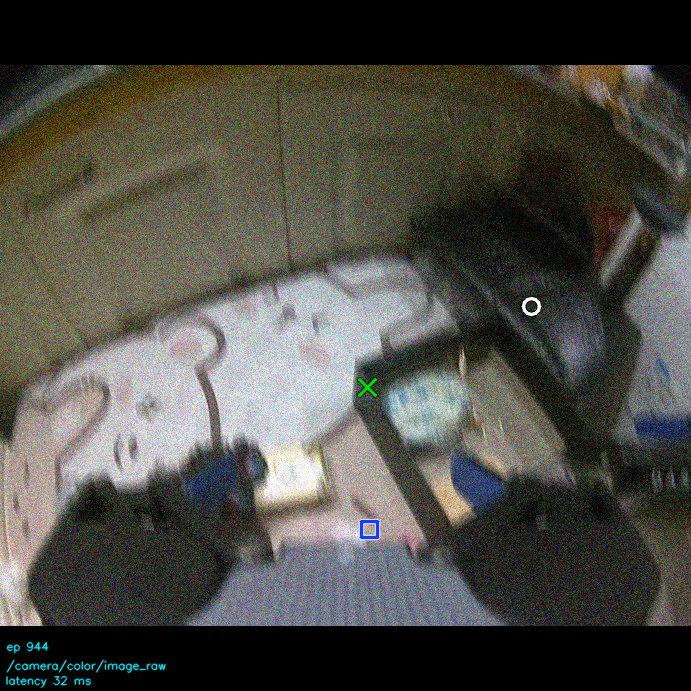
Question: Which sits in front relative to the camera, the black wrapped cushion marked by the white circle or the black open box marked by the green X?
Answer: black open box

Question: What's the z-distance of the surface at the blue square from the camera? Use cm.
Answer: 27.9

